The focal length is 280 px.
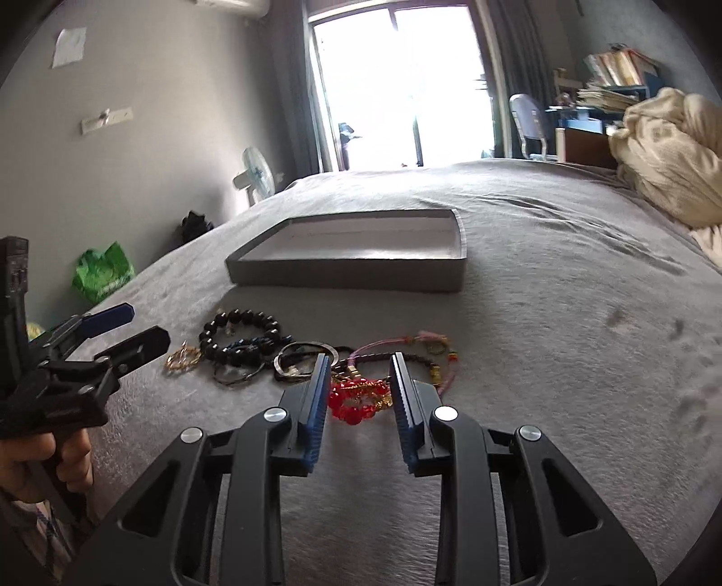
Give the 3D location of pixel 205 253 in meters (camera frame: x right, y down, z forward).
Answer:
(-0.312, -0.086, 0.505)

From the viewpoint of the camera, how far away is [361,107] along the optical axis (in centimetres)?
251.6

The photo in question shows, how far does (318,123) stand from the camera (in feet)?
7.443

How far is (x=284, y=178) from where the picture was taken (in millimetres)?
2449

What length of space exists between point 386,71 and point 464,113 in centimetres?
91.9

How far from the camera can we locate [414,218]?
1.390 ft

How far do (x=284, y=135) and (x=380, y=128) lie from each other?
101.7 cm

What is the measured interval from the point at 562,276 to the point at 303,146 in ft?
8.693

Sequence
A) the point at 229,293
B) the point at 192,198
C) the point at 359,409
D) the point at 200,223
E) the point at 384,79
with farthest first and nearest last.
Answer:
1. the point at 384,79
2. the point at 192,198
3. the point at 200,223
4. the point at 229,293
5. the point at 359,409

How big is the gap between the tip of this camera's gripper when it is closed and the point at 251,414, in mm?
84

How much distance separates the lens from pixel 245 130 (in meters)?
1.851

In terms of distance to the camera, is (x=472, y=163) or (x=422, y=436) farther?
(x=472, y=163)

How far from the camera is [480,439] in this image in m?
0.060

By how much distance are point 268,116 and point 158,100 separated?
1200mm

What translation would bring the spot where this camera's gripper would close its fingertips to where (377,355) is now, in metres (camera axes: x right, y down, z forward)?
(0.014, 0.008, 0.074)

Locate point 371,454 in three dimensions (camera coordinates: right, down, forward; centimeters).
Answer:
(0.7, 8.6, 13.3)

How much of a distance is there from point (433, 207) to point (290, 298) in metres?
0.384

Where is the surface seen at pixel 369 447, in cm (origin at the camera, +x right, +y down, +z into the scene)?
(0.7, 8.4, 13.6)

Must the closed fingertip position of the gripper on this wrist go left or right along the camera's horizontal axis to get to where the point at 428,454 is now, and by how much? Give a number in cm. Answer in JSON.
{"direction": "right", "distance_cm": 1.7}

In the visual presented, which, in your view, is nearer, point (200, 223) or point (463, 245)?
point (463, 245)

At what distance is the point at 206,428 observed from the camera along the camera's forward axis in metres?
0.143

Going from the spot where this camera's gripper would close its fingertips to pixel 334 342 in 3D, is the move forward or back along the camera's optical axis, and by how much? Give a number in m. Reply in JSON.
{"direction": "forward", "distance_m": 0.096}

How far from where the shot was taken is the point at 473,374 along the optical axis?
0.174 meters

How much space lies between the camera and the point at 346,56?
2156mm

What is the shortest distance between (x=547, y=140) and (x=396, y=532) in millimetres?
1599

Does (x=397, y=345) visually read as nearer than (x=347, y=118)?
Yes

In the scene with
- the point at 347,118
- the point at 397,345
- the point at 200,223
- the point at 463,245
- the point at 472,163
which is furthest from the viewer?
the point at 347,118
